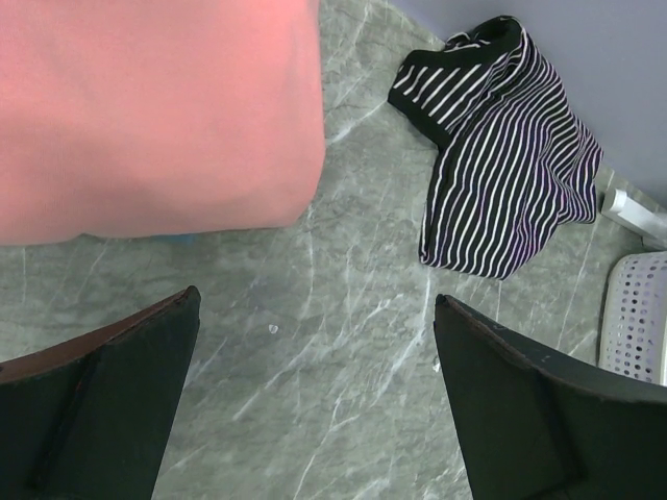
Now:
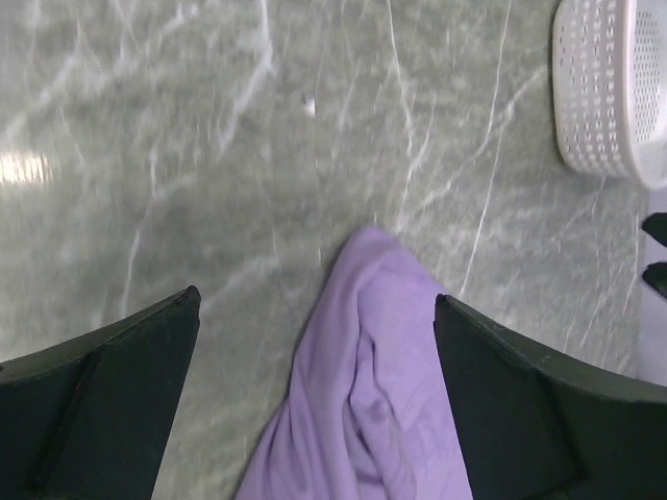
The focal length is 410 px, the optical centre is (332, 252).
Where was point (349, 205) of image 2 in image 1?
[443, 439]
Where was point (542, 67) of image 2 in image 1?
[591, 333]
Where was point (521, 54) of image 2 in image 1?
[577, 323]
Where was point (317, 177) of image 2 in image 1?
[429, 417]
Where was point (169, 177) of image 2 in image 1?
[342, 417]
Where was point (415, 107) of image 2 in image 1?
hidden
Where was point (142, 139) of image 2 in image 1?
[335, 389]
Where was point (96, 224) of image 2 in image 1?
[292, 449]
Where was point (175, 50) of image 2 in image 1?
[370, 330]
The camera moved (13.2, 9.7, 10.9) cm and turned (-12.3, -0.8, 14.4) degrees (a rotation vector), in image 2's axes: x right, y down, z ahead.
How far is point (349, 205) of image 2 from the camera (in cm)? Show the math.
In image 1: (443, 439)
Lens distortion: small
With the camera's turn undone = (443, 439) rotated by (12.3, 0.8, -14.4) degrees = (472, 311)
Shift in x = 472 - 349 = 123 px
Pixels from centre = 472 - 332 = 140 px
Depth = (focal length × move right - pixels from centre × move ahead) / shift = (410 × 13.2 - 140 × 10.9) / 123 = (5412 - 1526) / 123 = 3886 / 123 = 31.6 cm
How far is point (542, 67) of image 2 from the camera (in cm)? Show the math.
In image 1: (591, 333)
Lens distortion: small
With the camera's turn undone = (591, 333) rotated by (12.3, 0.8, -14.4) degrees = (600, 177)
Shift in y = 177 - 67 = 110 px
Pixels from centre = 177 - 252 = -75 px
Depth = (focal length × move down - pixels from centre × move ahead) / shift = (410 × 9.7 - (-75) × 10.9) / 110 = (3977 - (-817.5)) / 110 = 4794.5 / 110 = 43.6 cm
